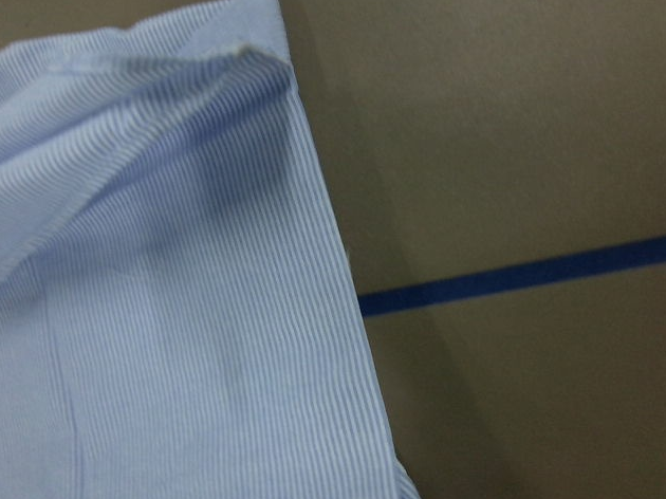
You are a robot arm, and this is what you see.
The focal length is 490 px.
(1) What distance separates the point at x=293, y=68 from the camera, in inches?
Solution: 8.7 inches
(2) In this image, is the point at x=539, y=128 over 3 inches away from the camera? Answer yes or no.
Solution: yes
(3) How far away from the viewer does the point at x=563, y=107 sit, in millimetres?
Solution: 191 millimetres
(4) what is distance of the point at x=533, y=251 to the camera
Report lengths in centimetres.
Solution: 19.3 centimetres
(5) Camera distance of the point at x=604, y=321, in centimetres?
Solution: 18.6 centimetres
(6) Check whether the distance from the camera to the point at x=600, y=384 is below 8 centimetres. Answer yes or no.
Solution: no
